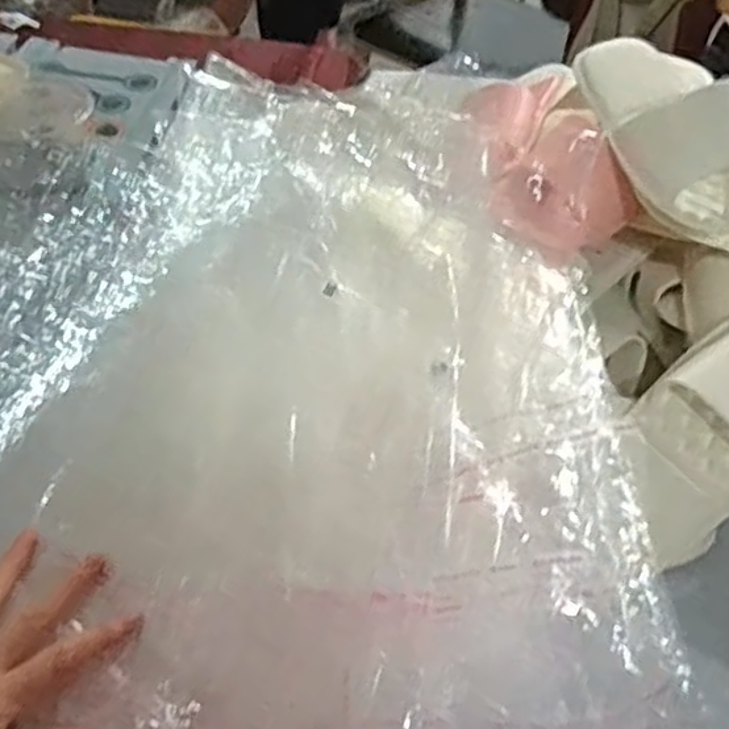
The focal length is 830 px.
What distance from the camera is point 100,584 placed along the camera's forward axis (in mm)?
516

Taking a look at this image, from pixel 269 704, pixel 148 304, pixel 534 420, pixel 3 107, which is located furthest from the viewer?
pixel 3 107

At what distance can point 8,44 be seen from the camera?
35.56 inches

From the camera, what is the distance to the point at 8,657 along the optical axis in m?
0.480

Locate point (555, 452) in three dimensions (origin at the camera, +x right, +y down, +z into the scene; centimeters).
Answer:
(11.6, 5.3, 51.3)

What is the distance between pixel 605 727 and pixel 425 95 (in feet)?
1.603

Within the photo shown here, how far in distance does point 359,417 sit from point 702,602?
0.887ft

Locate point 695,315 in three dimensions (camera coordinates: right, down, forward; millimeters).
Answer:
(270, -41, 686)

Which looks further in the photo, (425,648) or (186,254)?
(186,254)

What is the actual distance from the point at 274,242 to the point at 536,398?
0.214 m

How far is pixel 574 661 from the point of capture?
0.474 m

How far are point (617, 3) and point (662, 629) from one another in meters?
1.223

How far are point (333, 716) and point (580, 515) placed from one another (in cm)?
17.8

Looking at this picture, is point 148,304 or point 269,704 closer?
point 269,704

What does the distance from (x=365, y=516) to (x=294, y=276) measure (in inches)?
7.22

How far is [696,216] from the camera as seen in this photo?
62.6 cm

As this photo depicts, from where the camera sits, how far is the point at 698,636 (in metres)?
0.571

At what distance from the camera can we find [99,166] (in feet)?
1.910

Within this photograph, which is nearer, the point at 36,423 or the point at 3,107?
the point at 36,423

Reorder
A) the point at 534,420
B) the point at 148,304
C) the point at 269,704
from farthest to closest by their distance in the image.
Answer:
the point at 148,304 → the point at 534,420 → the point at 269,704

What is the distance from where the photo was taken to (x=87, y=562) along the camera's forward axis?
0.523m

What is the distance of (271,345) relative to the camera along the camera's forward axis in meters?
0.570

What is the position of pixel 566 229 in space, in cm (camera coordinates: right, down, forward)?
(16.4, -11.1, 67.6)
